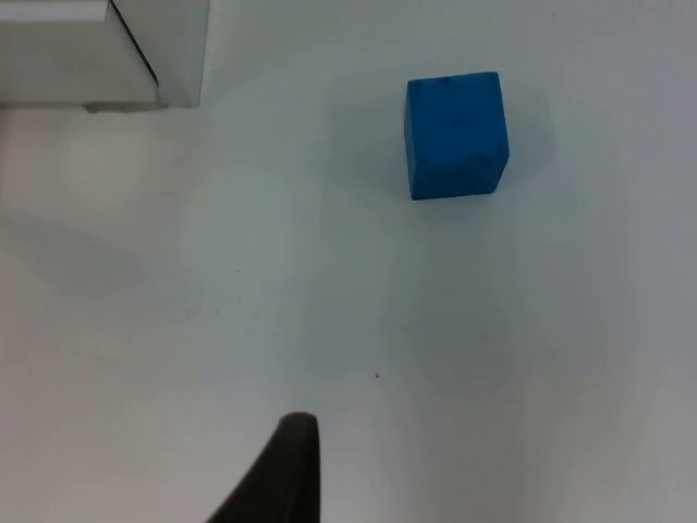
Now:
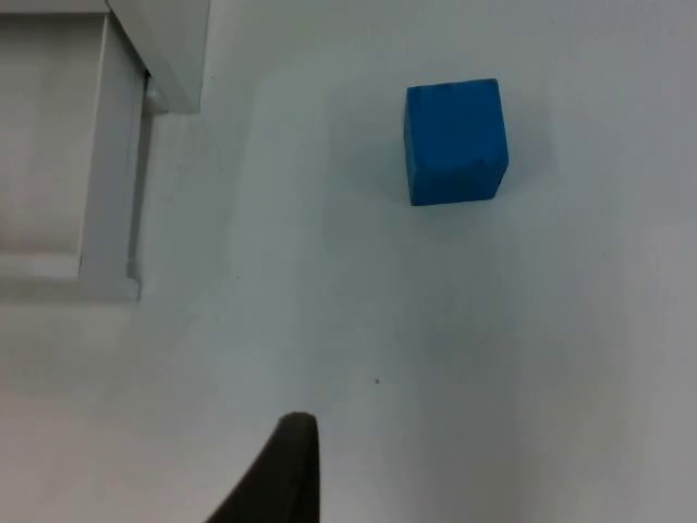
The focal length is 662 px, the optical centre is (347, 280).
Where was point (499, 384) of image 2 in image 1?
[500, 378]
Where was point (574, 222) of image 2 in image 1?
[575, 216]
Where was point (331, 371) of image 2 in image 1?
[332, 365]
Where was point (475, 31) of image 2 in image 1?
[475, 24]
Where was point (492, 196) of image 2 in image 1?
[493, 190]
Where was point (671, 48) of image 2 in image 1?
[672, 42]
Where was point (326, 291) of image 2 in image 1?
[326, 286]
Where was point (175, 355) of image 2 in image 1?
[175, 350]
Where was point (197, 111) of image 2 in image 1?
[197, 106]
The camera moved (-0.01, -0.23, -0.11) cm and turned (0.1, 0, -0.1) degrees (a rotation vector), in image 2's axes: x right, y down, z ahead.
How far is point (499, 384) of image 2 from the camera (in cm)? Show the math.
In image 1: (500, 378)
Lens distortion: small
With the camera's turn undone = (500, 378) rotated by (-0.1, 0, 0.1) degrees = (500, 379)
Shift in y = 379 − 384 = -5 px, too small to triangulate
Estimated depth ≈ 35.7 cm
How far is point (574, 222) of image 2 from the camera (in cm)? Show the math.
In image 1: (575, 216)
Lens distortion: small
With the camera's turn undone = (575, 216) rotated by (-0.1, 0, 0.1) degrees = (575, 218)
Shift in y = 218 − 222 = -4 px, too small to triangulate
Estimated depth ≈ 38.3 cm
